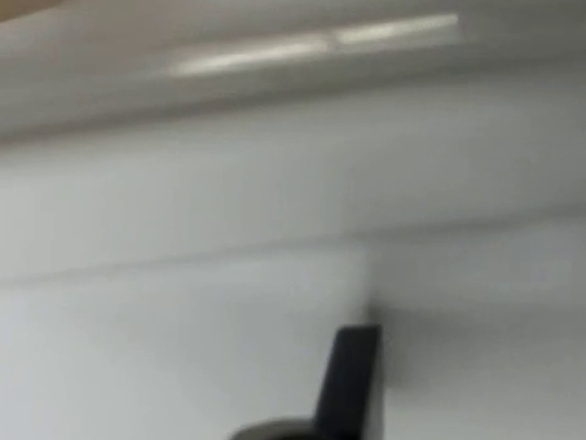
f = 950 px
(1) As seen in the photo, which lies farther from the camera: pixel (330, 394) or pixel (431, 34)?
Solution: Pixel (431, 34)
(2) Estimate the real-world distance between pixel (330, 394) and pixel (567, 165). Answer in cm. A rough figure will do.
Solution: About 5 centimetres
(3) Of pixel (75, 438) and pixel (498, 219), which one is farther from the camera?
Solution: Pixel (75, 438)
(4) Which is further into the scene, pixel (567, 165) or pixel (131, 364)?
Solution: Pixel (131, 364)
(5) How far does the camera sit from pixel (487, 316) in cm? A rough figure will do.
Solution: About 15 centimetres
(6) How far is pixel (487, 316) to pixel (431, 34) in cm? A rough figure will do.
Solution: About 13 centimetres
